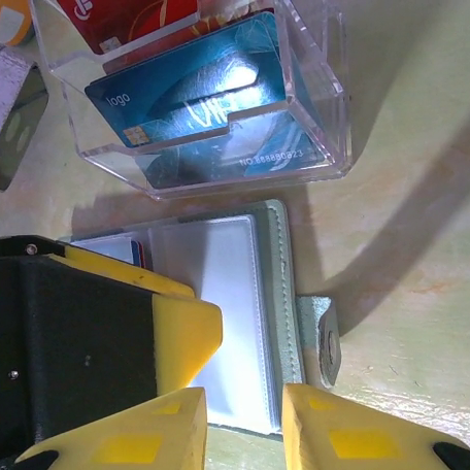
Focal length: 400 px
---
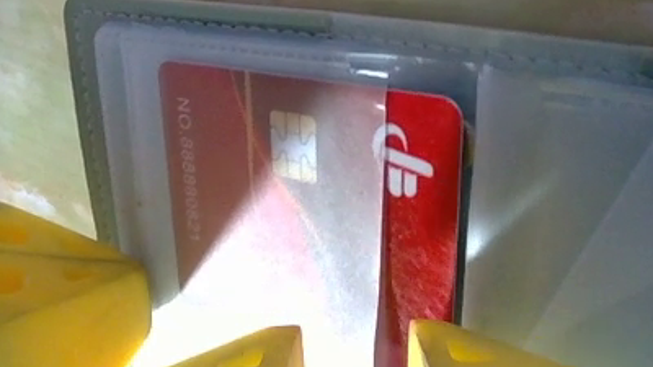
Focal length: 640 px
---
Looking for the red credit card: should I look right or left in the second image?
Right

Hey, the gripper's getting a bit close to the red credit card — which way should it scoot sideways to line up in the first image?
Left

